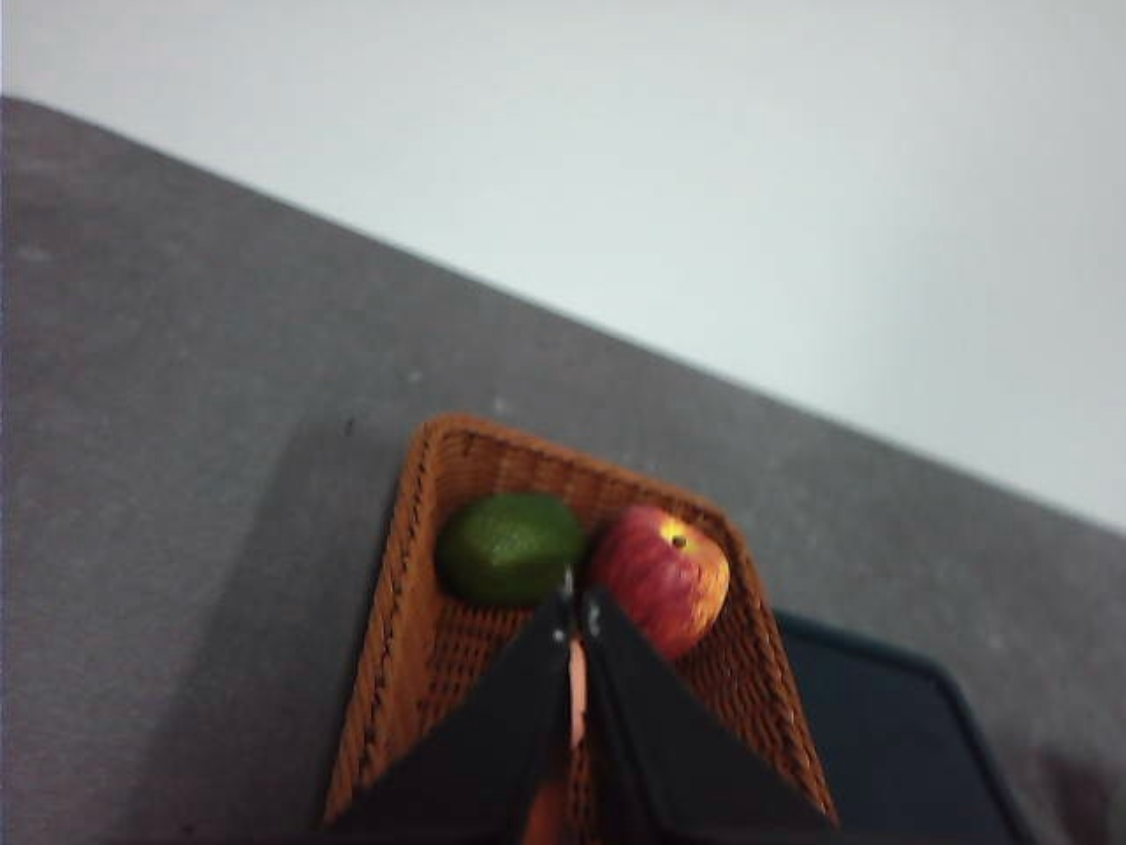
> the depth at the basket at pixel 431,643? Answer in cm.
36.6cm
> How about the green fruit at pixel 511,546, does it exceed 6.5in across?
no
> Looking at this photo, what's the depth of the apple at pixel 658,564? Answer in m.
0.381m
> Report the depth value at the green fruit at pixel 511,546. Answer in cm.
37.3cm
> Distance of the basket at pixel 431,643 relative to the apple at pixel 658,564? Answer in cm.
11.1cm
